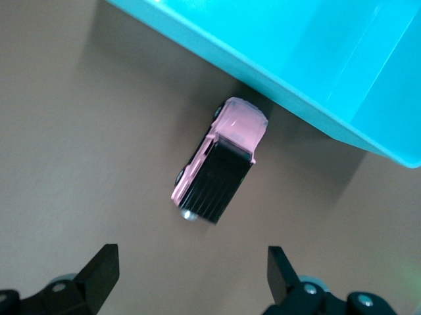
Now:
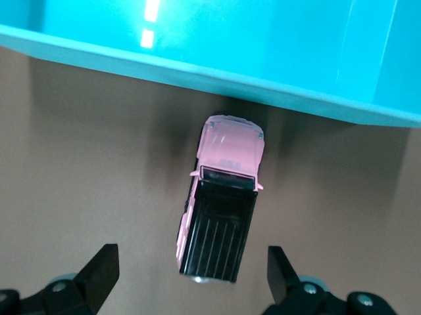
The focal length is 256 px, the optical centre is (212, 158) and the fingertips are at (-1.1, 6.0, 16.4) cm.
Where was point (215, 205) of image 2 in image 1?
[220, 163]
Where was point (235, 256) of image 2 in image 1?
[222, 205]
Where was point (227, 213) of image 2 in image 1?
[226, 172]
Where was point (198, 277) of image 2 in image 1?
[189, 213]
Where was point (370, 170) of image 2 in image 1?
[329, 175]
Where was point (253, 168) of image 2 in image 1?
[253, 146]
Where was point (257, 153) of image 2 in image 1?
[259, 135]
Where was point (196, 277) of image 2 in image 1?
[186, 213]
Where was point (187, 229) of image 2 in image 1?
[192, 175]
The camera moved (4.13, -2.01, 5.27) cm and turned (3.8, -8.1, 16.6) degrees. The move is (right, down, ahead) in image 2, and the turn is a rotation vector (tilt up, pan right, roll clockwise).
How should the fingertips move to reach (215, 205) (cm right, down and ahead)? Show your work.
Same point in image 1: (220, 163)
Lens distortion: small
With the camera's turn undone = (220, 163) rotated by (-3.8, 8.1, -16.6) degrees = (260, 172)
Disparity in x = 260 - 215 = 45 px
Pixels from centre = 260 - 212 = 48 px
Depth = (focal length * move right - pixels from centre * move ahead) / disparity = (256 * 4.13 - 48 * 5.27) / 45 = (1057.28 - 252.96) / 45 = 804.32 / 45 = 17.9 cm
Right of the camera = (x - centre x) * depth / focal length = (215 - 212) * 17.9 / 256 = 0.2 cm
Down from the camera = (y - centre y) * depth / focal length = (205 - 158) * 17.9 / 256 = 3.3 cm
Offset = (right, down, depth) - fingertips = (0.2, 3.3, 17.9) - (-1.1, 6.0, 16.4) = (1.3, -2.7, 1.5) cm
Would closing now pinch that exact spot? no
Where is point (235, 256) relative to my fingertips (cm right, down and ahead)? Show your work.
Same point in image 1: (222, 205)
Lens distortion: small
With the camera's turn undone = (222, 205) rotated by (-3.8, 8.1, -16.6) degrees = (275, 213)
Disparity in y = 213 - 256 = -43 px
Pixels from centre = 213 - 158 = 55 px
Depth = (focal length * move down - pixels from centre * move ahead) / disparity = (256 * (-2.01) - 55 * 5.27) / (-43) = (-514.56 - 289.85) / (-43) = -804.41 / (-43) = 18.7 cm
Right of the camera = (x - centre x) * depth / focal length = (235 - 212) * 18.7 / 256 = 1.7 cm
Down from the camera = (y - centre y) * depth / focal length = (256 - 158) * 18.7 / 256 = 7.2 cm
Offset = (right, down, depth) - fingertips = (1.7, 7.2, 18.7) - (-1.1, 6.0, 16.4) = (2.8, 1.2, 2.3) cm
Would closing now pinch that exact spot? no
